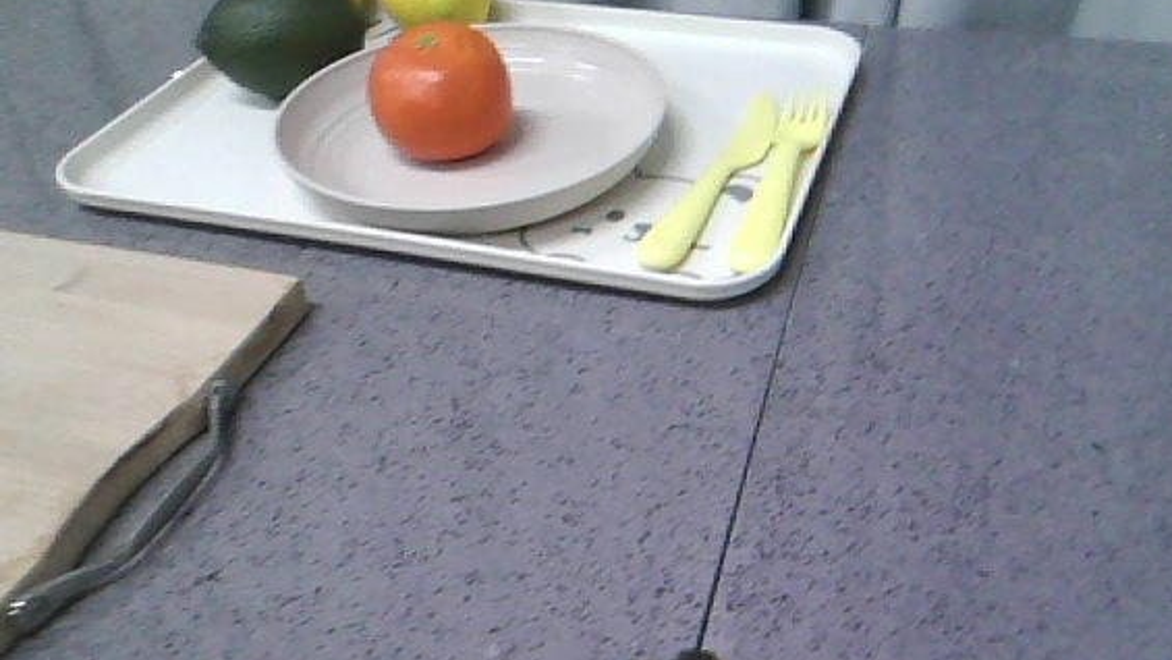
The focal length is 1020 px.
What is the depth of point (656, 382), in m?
0.410
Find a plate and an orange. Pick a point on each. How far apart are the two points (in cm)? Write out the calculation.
Plate: at (588, 96), depth ≈ 58.5 cm
Orange: at (440, 84), depth ≈ 49.0 cm
Offset across the image ≈ 6.9 cm
Depth offset = 58.5 - 49.0 = 9.5 cm
Total distance = sqrt(offset across the image^2 + depth offset^2) = sqrt(6.9^2 + 9.5^2) = 11.7 cm
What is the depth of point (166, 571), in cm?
34.7
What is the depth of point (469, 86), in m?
0.495
